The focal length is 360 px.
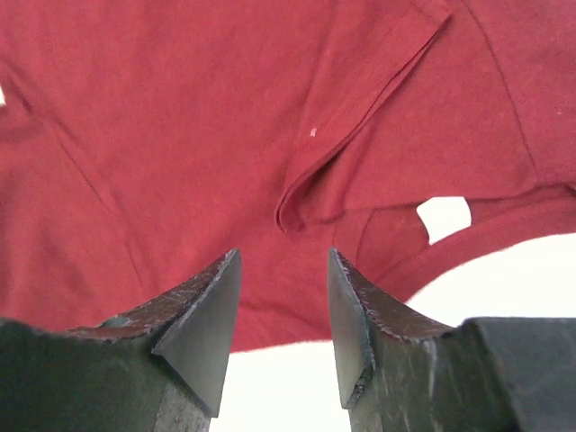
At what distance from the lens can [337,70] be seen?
0.769 ft

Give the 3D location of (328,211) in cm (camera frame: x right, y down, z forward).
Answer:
(2.3, -0.2, 24.1)

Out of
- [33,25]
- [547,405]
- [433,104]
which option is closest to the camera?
[547,405]

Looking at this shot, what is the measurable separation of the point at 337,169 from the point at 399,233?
6.2 cm

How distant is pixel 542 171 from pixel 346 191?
0.125 meters

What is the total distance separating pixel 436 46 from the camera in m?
0.224

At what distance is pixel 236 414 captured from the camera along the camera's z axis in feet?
0.909

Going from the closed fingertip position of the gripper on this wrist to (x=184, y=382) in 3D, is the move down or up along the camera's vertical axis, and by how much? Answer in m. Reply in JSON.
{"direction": "down", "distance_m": 0.018}

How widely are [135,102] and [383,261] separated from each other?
210 millimetres

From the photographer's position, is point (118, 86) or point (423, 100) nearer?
point (423, 100)

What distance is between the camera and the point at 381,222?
247mm

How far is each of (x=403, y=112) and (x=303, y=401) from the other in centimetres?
22.5

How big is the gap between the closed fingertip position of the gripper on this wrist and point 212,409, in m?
0.064

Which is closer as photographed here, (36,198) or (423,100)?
(423,100)

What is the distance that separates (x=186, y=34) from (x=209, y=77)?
3.3 cm

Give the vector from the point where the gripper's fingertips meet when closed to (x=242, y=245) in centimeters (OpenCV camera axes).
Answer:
(-3.3, 0.4, 10.9)

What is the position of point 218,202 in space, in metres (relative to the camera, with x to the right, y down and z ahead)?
(-0.055, -0.008, 0.256)

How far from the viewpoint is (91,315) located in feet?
0.903

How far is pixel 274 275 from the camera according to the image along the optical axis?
259mm

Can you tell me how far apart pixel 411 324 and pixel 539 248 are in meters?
0.219

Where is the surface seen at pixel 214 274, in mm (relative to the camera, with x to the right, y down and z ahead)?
(-25, 19, 111)

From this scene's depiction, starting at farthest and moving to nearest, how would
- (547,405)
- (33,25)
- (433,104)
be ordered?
(33,25), (433,104), (547,405)

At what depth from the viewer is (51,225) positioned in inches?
10.59

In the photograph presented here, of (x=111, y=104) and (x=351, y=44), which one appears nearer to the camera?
(x=351, y=44)

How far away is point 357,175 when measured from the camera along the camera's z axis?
0.244m

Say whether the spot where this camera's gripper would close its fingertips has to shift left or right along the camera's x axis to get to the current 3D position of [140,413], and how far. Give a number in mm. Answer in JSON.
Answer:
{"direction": "left", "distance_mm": 22}

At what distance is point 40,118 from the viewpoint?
261mm
